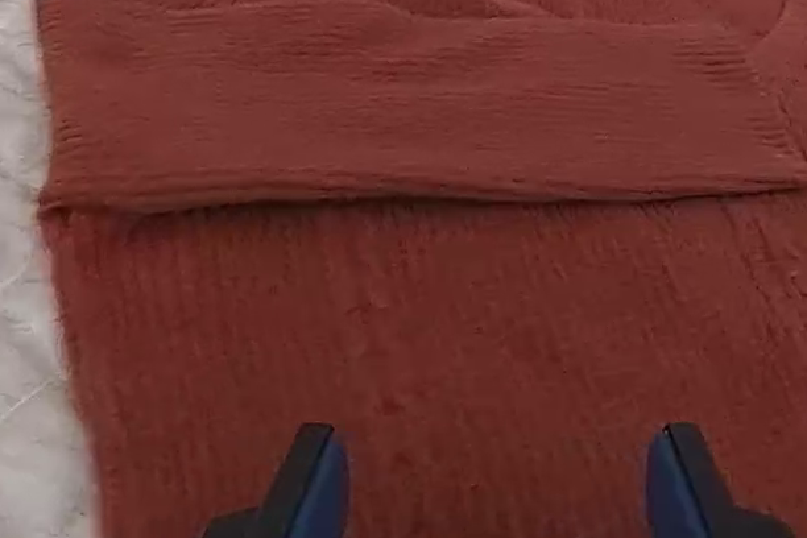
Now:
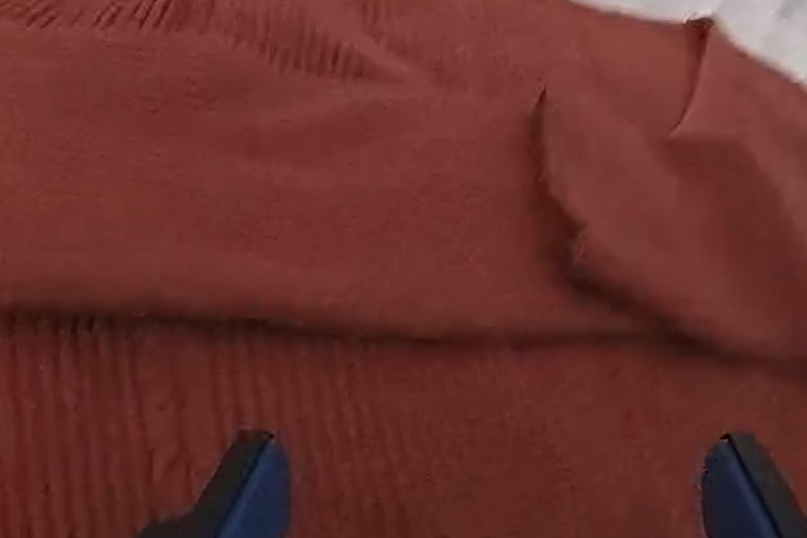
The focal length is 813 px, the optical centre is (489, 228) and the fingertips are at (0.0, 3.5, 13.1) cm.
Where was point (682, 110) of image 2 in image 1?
[778, 13]
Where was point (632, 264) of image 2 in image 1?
[742, 138]
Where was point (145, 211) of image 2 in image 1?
[312, 131]
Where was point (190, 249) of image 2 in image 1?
[353, 155]
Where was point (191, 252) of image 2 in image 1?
[354, 156]
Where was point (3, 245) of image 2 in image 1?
[197, 166]
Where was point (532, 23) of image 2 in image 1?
out of view
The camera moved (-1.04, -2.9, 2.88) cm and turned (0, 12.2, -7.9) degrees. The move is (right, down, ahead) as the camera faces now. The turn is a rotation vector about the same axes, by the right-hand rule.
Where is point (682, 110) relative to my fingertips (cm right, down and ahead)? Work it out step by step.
Same point in image 1: (778, 13)
Lens distortion: too large to triangulate
Estimated depth ≈ 28.4 cm
Right of the camera ≈ 6.9 cm
Down from the camera ≈ -4.2 cm
From the fingertips = (right, down, depth) − fingertips = (6.9, -4.2, 28.4) − (0.0, 3.5, 13.1) = (6.9, -7.7, 15.3) cm
Between the fingers? no
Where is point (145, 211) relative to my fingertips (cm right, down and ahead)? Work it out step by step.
Same point in image 1: (312, 131)
Lens distortion: large, but it mostly cancels out here
With the camera's turn undone = (312, 131) rotated by (0, -12.2, 7.9) degrees = (136, 86)
Disparity in y = 86 − 211 = -125 px
Pixels from centre = 86 − 228 = -142 px
Depth = (focal length × move down − pixels from centre × move ahead) ÷ disparity = (813 × (-2.9) − (-142) × 2.88) ÷ (-125) = (-2357.7 − (-408.96)) ÷ (-125) = -1948.74 ÷ (-125) = 15.6 cm
Right of the camera ≈ -7.0 cm
Down from the camera ≈ -0.3 cm
From the fingertips = (right, down, depth) − fingertips = (-7.0, -0.3, 15.6) − (0.0, 3.5, 13.1) = (-7.0, -3.8, 2.5) cm
Between the fingers? no
